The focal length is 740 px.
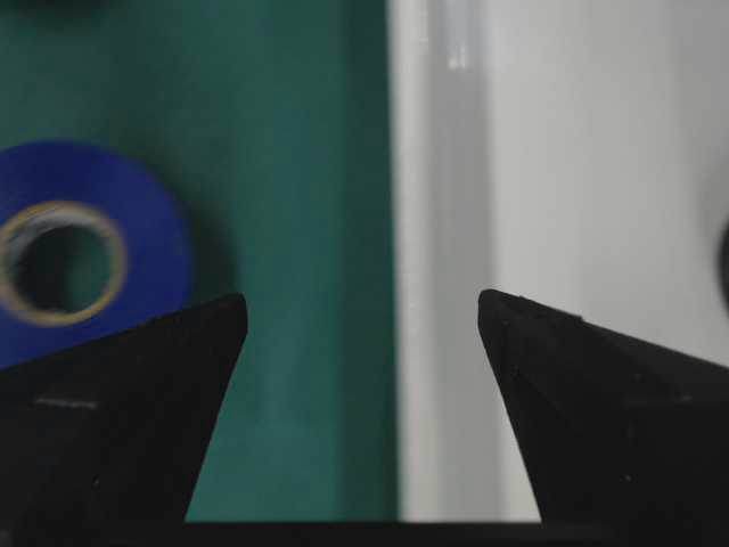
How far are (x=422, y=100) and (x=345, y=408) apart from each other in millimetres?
108

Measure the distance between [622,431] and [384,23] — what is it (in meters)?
0.205

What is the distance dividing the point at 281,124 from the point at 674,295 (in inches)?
5.82

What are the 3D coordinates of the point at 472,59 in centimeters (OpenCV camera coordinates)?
(4.0, -7.9, 26.2)

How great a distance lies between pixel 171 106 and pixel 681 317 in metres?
0.188

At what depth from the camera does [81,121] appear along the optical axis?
23.7 cm

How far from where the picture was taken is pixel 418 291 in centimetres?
24.4

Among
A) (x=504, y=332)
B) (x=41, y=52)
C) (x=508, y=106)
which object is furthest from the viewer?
(x=508, y=106)

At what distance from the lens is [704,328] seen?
0.847ft

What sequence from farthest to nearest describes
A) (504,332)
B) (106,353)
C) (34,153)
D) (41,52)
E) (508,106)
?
(508,106) > (41,52) > (34,153) > (504,332) > (106,353)

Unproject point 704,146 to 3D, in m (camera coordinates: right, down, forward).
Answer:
(0.126, -0.050, 0.271)

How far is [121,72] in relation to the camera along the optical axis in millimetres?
242

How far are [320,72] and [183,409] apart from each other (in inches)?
6.21

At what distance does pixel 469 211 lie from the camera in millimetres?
252

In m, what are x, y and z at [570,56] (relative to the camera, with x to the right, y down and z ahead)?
(0.076, -0.083, 0.268)

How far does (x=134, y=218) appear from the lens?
21.6 cm

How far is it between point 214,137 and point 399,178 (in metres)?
0.063

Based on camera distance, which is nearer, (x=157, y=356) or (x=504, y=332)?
(x=157, y=356)

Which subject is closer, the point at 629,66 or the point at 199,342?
the point at 199,342

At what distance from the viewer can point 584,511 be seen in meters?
0.112

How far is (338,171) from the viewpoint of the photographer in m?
0.247

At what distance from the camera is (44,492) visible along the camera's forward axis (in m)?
0.079
